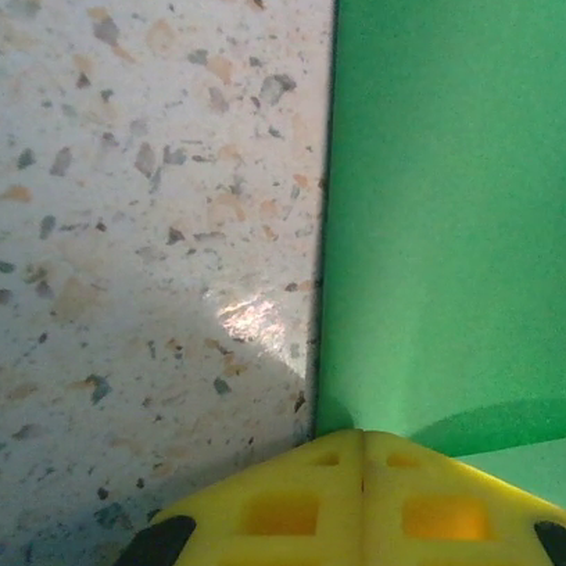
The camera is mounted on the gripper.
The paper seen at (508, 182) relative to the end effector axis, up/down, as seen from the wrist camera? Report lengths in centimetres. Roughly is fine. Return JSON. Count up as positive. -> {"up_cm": 4}
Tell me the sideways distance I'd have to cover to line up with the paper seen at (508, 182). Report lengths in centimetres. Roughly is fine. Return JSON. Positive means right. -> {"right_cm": 3}
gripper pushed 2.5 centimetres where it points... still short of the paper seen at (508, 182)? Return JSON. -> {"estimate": true}
